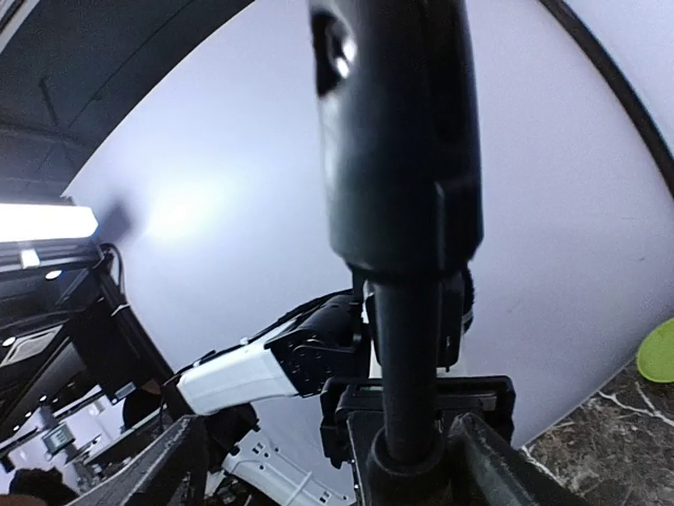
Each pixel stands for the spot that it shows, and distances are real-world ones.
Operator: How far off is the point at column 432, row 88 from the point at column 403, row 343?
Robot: 0.043m
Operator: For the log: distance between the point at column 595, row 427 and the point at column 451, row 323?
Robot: 0.507m
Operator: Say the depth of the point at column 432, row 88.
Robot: 0.048m
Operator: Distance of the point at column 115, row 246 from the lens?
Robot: 0.644m
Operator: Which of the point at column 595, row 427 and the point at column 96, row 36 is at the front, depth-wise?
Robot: the point at column 595, row 427
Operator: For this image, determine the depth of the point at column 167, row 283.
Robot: 0.627m
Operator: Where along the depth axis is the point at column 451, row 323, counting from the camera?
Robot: 0.135m
